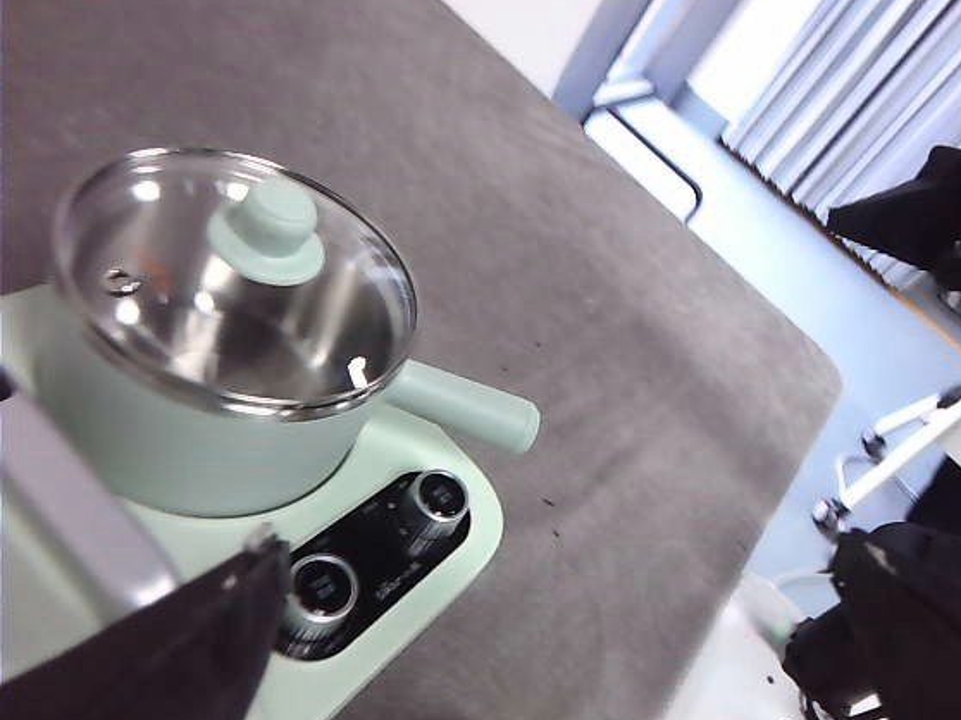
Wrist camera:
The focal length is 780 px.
Question: If a horizontal line sweeps up the photo from its bottom edge, which would it touch first, the handle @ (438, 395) or the lid?
Answer: the handle

Question: After a horizontal mirror of the image, is the lid found to the left or right of the handle?
Answer: right

Question: Reading across the image the way English is read, which one comes later, the lid or the handle?
Answer: the handle

Question: If each object's y is its pixel distance from the top edge of the image, which is farther from zero, the lid or the handle?
Answer: the handle

